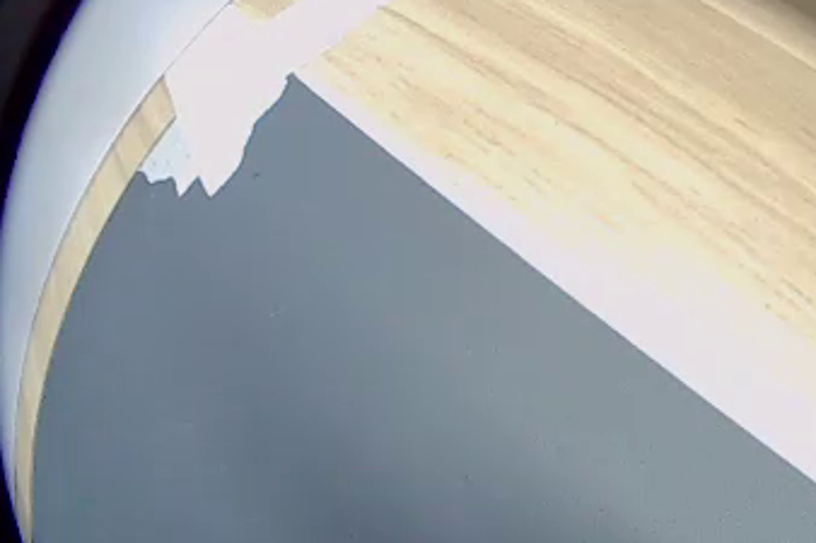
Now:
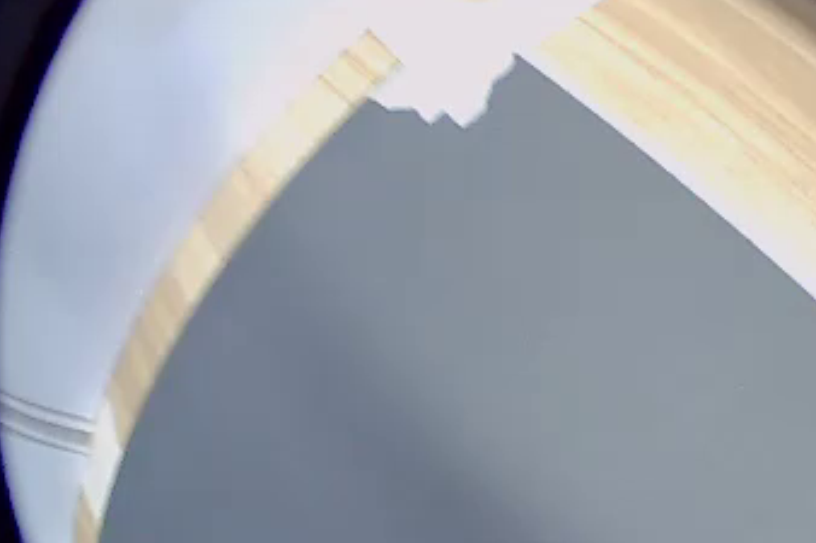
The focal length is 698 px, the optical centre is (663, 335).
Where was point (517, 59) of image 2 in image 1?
[292, 81]
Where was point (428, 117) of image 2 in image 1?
[182, 187]
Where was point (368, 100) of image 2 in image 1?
[139, 173]
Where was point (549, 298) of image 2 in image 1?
[319, 478]
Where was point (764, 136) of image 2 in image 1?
[673, 155]
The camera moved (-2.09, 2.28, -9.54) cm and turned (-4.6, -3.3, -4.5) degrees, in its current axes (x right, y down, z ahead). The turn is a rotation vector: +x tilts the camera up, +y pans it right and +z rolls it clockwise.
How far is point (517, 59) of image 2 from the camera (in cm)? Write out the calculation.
Same point in image 1: (292, 81)
Lens distortion: too large to triangulate
Depth by eye ~ 21.6 cm
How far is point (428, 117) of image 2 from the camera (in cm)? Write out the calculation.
Same point in image 1: (182, 187)
Lens distortion: too large to triangulate
Depth by eye ~ 21.0 cm
